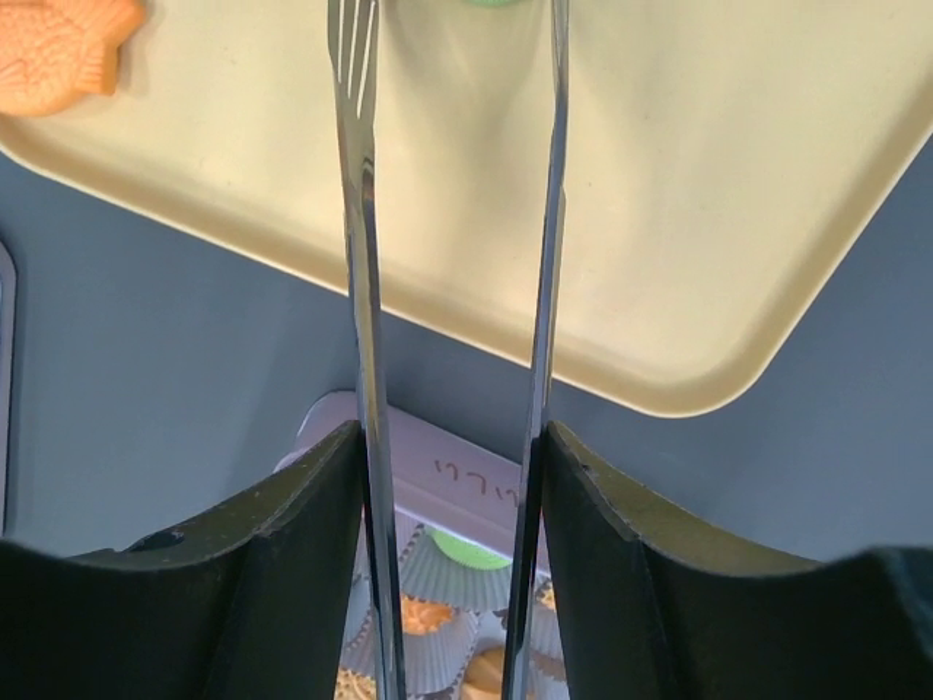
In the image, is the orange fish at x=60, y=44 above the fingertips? yes
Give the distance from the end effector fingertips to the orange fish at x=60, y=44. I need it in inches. ~6.8 inches
